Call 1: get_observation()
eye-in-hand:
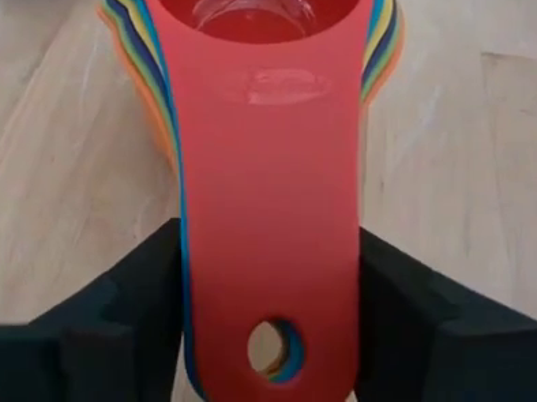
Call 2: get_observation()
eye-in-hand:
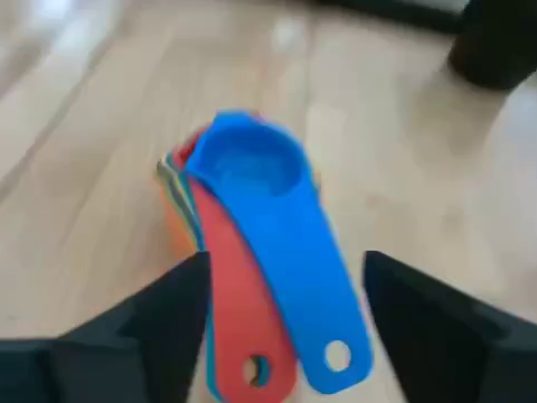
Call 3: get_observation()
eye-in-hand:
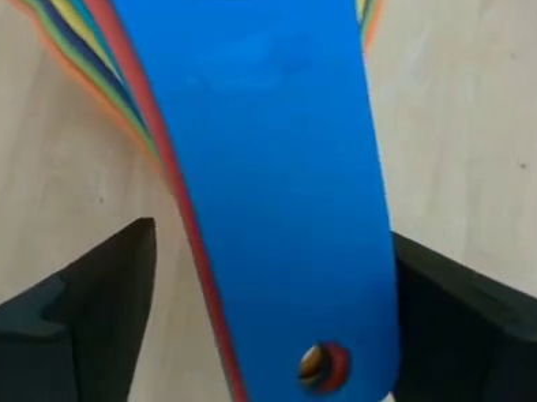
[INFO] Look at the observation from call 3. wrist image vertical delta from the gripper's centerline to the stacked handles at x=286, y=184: 26 millimeters up
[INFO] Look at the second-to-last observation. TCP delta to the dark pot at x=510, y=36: 229 millimeters right, then 84 millimeters up, then 271 millimeters forward
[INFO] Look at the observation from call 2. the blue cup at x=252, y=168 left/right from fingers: 10 millimeters left
